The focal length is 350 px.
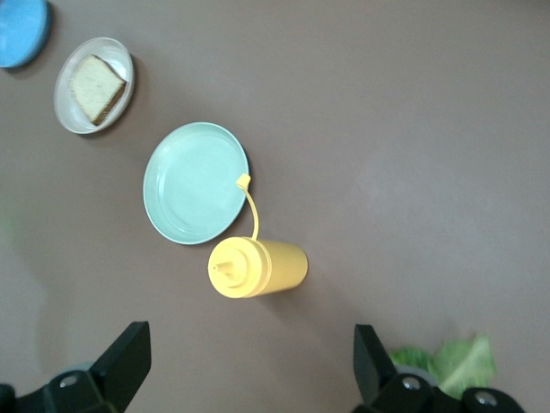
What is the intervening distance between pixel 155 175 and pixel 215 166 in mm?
114

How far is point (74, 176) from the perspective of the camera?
69.4 cm

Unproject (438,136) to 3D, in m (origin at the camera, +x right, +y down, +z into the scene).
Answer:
(0.215, -0.093, 0.452)

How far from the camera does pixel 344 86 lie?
20.12 inches

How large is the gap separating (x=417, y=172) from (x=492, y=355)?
9.19 inches

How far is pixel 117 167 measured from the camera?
0.655 metres

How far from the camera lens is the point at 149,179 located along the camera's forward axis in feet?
1.949

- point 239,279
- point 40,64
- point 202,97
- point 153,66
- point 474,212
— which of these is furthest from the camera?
point 40,64

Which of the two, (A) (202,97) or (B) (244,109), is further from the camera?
(A) (202,97)

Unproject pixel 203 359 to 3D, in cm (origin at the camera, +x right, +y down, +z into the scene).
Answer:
(-10.9, 23.3, 52.8)

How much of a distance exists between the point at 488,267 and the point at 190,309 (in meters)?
0.423

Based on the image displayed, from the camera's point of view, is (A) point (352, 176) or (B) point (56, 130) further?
(B) point (56, 130)

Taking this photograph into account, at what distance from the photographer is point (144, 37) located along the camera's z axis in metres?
0.682

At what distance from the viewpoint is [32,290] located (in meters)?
0.690

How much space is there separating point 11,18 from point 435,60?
3.186 feet

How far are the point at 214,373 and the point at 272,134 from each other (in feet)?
1.228

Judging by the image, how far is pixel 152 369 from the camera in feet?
1.835

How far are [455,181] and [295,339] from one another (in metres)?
0.298

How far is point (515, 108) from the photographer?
423 millimetres

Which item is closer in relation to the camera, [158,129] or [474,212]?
[474,212]

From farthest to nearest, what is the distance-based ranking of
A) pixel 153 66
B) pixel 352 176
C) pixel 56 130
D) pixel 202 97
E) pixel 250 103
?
pixel 56 130 > pixel 153 66 > pixel 202 97 > pixel 250 103 > pixel 352 176

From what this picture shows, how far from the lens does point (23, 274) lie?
0.707 m

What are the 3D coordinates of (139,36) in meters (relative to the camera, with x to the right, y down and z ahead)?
(-0.269, -0.338, 0.687)
